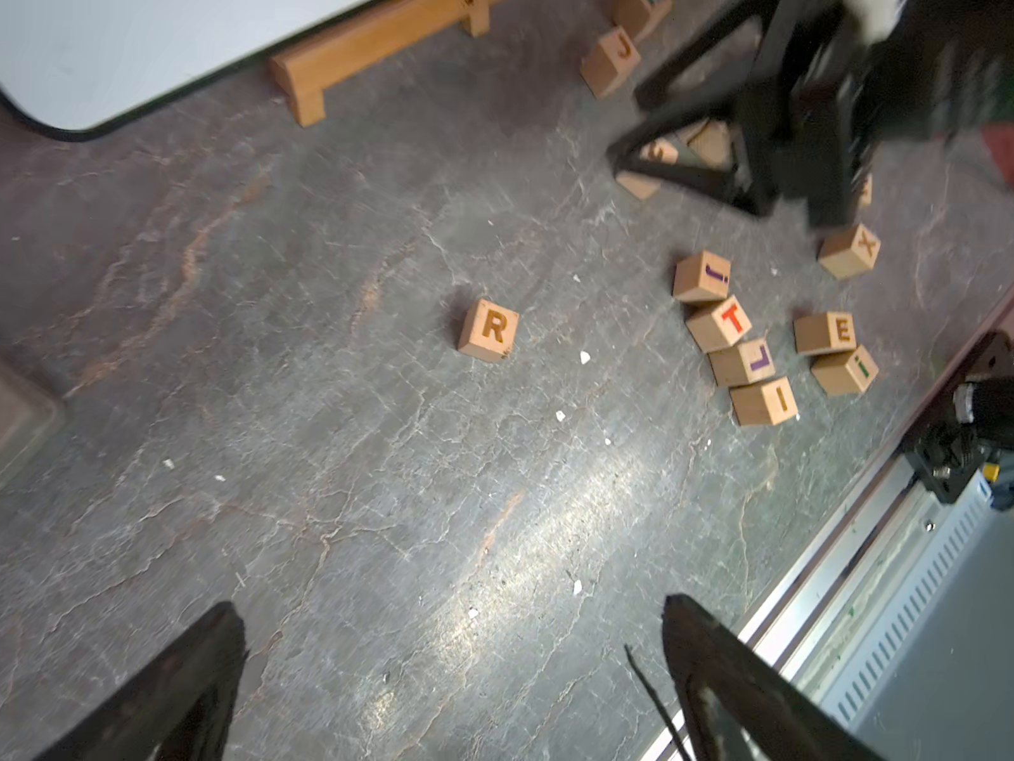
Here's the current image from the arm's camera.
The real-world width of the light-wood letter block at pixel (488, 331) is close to 1.4 inches.
